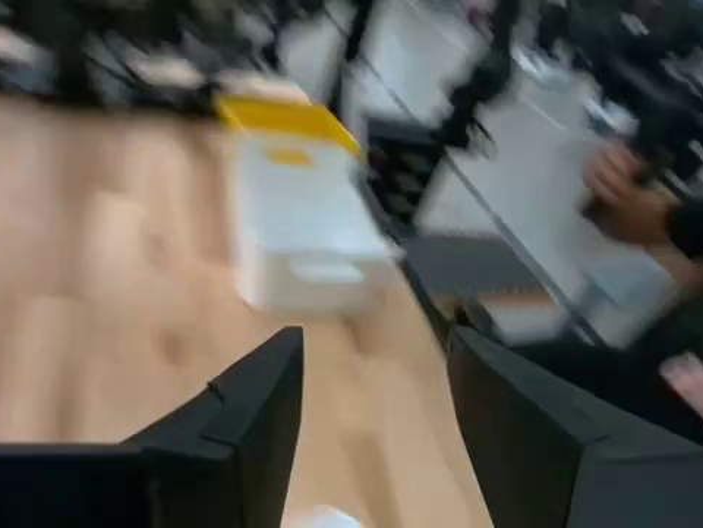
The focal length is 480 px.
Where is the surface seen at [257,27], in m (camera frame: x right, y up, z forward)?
(-0.064, 0.160, 0.319)

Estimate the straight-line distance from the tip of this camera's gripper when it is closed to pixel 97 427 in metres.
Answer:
0.296

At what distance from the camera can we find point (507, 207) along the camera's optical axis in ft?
10.076

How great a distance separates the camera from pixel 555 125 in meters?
4.674

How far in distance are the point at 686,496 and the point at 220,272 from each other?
17.93 inches

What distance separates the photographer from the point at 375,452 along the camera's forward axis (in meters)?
0.378

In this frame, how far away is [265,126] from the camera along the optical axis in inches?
25.04

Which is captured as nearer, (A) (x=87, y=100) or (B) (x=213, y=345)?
(B) (x=213, y=345)

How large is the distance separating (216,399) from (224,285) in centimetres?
40.3

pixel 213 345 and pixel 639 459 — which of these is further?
pixel 213 345

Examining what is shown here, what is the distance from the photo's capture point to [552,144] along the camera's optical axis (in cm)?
428.6

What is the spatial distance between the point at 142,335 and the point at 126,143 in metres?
0.308

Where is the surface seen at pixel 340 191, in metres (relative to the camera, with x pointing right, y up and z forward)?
(-0.014, 0.086, 0.567)

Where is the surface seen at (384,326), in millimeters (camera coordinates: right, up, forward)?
(33, -64, 485)

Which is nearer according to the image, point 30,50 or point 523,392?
point 523,392

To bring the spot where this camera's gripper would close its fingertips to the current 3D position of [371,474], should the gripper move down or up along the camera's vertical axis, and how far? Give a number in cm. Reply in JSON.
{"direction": "down", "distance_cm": 14.2}

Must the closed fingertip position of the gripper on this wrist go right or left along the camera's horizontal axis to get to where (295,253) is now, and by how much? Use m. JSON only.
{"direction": "left", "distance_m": 0.054}

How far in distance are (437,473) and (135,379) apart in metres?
0.249

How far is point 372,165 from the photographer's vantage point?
2.770ft

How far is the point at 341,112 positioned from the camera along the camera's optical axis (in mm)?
725

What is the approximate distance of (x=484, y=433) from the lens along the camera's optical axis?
0.085 m

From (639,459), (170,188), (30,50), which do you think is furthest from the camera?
(30,50)

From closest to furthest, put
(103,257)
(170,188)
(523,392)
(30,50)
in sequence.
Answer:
(523,392)
(103,257)
(170,188)
(30,50)

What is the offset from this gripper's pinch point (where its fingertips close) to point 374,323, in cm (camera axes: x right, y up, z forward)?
(1.5, -4.0, 37.5)

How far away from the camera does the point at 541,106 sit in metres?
4.895

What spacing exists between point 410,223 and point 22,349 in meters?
0.731

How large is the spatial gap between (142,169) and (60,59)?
202 mm
